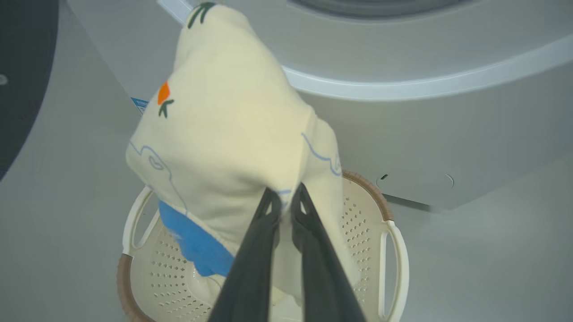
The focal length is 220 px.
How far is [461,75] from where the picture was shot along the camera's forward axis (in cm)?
21.3

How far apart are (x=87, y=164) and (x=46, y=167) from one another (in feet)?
0.266

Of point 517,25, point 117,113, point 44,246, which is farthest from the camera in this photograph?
point 117,113

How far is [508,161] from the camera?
0.268 metres

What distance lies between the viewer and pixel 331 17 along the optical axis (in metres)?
0.217

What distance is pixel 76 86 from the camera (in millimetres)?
518

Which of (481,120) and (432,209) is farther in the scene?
(432,209)

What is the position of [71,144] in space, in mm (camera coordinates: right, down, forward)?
(-436, -23, 434)

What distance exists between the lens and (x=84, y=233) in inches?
13.75

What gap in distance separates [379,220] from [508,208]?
1.230ft

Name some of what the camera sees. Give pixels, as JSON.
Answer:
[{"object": "basket", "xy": [394, 250]}, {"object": "cream clothes", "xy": [224, 134]}]

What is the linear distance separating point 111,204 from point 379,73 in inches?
18.32

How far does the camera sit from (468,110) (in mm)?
226

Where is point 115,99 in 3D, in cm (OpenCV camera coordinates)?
(-39.5, -13.2, 50.4)

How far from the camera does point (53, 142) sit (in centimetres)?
43.4

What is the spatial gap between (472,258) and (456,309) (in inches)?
3.79

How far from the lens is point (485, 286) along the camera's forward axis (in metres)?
0.350

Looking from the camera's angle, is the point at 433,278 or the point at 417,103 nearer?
the point at 417,103
